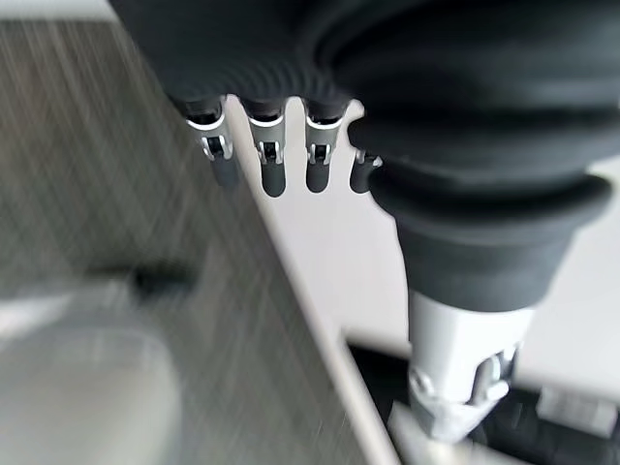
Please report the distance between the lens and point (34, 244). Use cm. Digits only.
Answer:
52.8
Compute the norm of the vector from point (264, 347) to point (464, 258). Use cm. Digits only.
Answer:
66.1
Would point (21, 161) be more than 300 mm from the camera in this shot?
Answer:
Yes
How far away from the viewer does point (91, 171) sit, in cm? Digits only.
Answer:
57.2
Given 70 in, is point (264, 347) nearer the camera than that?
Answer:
Yes
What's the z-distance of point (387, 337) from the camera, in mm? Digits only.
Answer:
529
